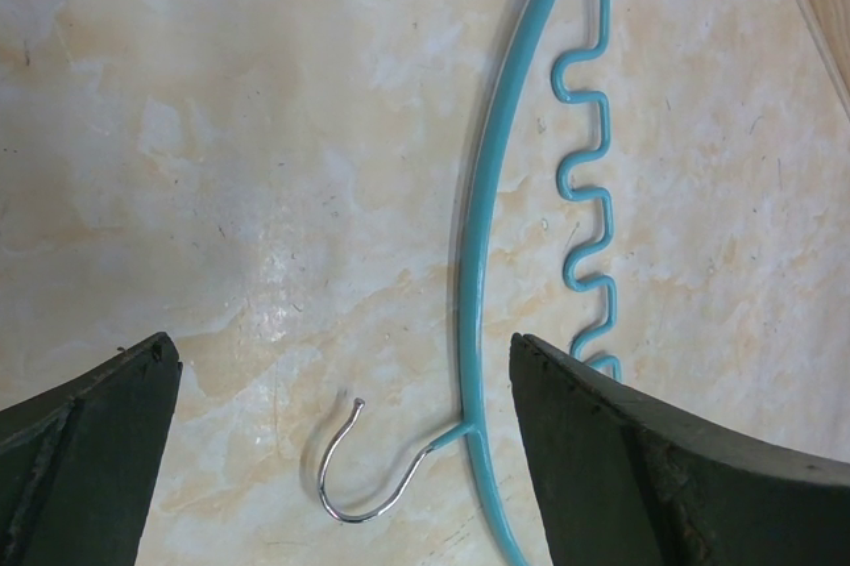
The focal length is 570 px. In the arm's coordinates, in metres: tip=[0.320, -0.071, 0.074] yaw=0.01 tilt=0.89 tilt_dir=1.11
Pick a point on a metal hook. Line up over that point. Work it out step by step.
Metal hook: pixel (339, 515)
Where the gripper would land: (255, 312)
Gap right in the image ≈ 0.037 m
Gap up in the image ≈ -0.089 m
Image right, in the arm's axes = (cos(yaw), sin(yaw)) = (cos(0.01), sin(0.01)) = (1.000, 0.010)
Image up, in the arm's axes = (-sin(yaw), cos(yaw)) = (-0.010, 1.000)
Move = gap right × image right + gap up × image up = 0.037 × (1.000, 0.010) + (-0.089) × (-0.010, 1.000) = (0.038, -0.089) m
Goal = tip + move = (0.320, -0.071) + (0.038, -0.089) = (0.358, -0.160) m
Distance to move = √(0.038² + (-0.089)²) = 0.097 m
Lined up before moving (within 0.02 m)? 0.097 ≥ 0.02, so no
